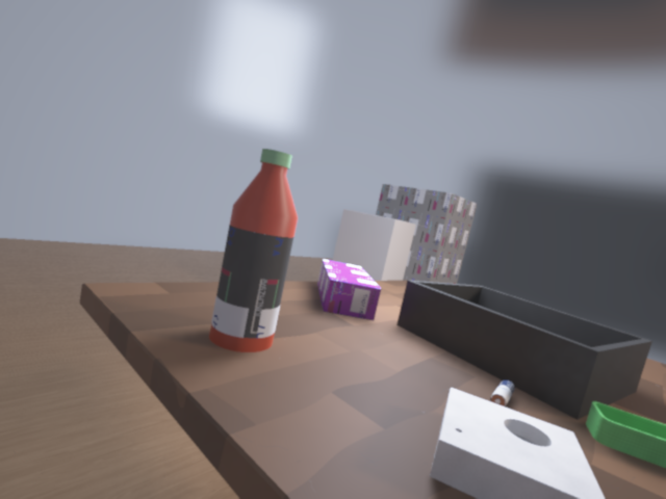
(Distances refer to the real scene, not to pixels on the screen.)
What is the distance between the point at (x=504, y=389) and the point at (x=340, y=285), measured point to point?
0.26 metres

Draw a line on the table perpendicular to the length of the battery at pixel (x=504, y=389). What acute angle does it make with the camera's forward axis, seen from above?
54°

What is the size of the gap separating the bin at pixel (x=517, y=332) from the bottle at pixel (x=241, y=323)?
0.23 metres

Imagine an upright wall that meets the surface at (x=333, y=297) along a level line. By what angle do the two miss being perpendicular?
90°

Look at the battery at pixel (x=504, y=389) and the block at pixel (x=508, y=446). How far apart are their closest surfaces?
0.05 metres

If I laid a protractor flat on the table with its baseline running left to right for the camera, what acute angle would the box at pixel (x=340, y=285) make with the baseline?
85°

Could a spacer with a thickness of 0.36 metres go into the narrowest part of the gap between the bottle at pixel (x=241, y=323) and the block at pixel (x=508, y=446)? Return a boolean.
false

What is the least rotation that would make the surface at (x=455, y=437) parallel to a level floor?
2°

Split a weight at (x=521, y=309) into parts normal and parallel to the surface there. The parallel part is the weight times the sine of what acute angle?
90°

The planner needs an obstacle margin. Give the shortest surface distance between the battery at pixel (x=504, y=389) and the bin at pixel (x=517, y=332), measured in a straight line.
0.03 metres

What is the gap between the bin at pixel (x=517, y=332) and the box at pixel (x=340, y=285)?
0.04 metres

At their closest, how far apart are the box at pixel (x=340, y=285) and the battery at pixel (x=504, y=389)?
0.21 metres

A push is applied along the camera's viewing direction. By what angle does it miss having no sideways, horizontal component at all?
84°

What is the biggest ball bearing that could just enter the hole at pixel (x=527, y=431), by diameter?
0.03 metres

